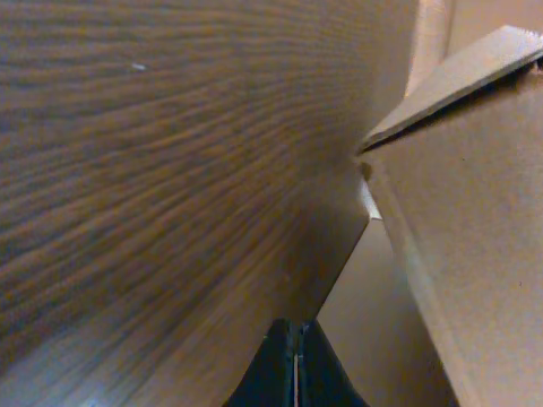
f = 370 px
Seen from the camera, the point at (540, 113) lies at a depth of 5.7 centimeters.
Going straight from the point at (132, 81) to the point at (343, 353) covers 15.8 centimeters.
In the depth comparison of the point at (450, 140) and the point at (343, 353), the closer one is the point at (450, 140).
